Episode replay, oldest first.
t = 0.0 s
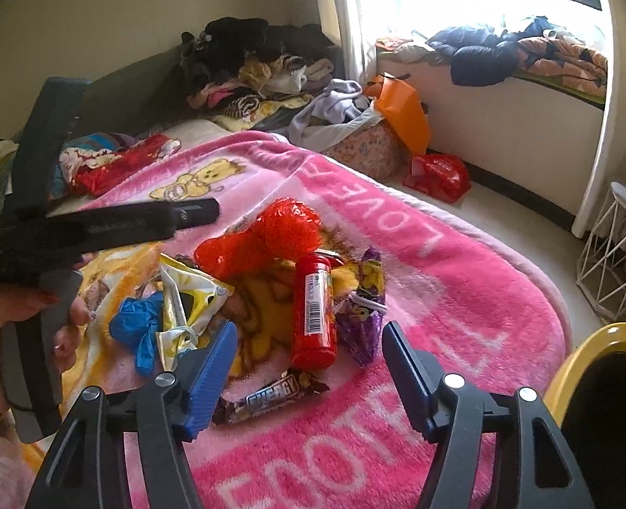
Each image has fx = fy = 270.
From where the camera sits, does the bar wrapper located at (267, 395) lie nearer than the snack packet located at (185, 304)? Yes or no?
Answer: yes
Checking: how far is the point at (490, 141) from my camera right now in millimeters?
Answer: 1108 millimeters
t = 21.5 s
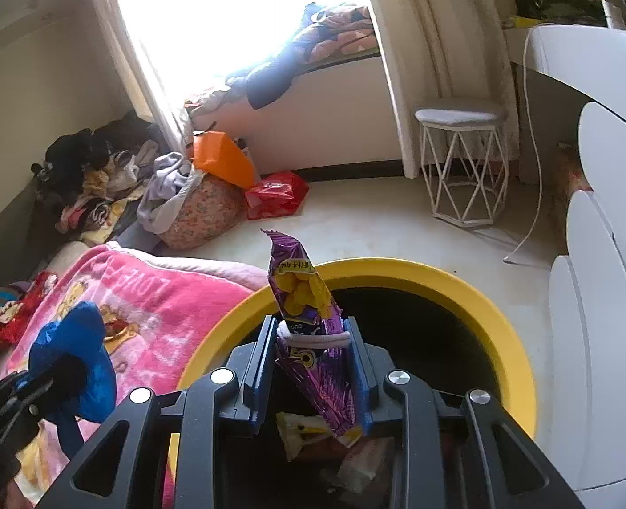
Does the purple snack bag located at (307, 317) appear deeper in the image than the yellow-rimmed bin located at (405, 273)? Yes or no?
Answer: no
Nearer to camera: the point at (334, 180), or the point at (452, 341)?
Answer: the point at (452, 341)
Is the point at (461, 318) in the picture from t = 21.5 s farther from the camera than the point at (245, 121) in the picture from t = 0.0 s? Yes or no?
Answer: no
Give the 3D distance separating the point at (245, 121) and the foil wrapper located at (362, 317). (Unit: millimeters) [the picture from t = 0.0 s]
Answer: 1552 millimeters
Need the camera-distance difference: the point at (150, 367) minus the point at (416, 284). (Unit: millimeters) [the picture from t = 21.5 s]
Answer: 43 millimeters
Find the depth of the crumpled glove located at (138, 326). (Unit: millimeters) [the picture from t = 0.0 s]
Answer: 194 millimeters
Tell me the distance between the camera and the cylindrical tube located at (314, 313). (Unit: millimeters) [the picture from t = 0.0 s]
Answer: 186 millimeters
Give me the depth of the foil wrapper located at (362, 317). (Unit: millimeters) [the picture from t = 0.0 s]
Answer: 185 millimeters
